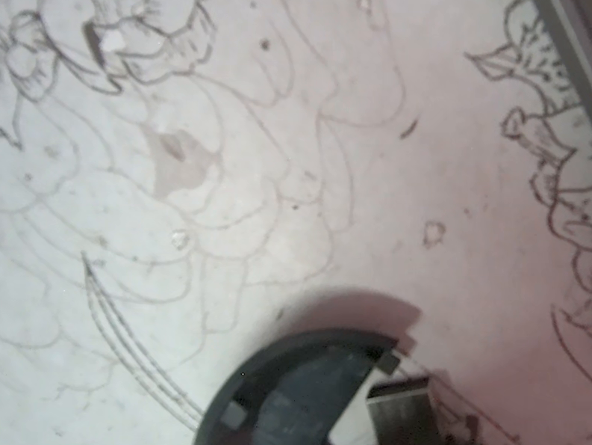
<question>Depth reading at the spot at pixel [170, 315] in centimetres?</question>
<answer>11 cm.</answer>
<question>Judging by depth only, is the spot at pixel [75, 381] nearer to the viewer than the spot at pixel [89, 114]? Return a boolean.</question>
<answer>False</answer>
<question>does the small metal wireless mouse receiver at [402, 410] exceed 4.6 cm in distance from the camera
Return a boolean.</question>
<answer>True</answer>
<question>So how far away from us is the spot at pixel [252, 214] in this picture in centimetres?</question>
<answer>9 cm.</answer>
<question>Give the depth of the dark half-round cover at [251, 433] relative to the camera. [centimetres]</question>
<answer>10 cm.</answer>
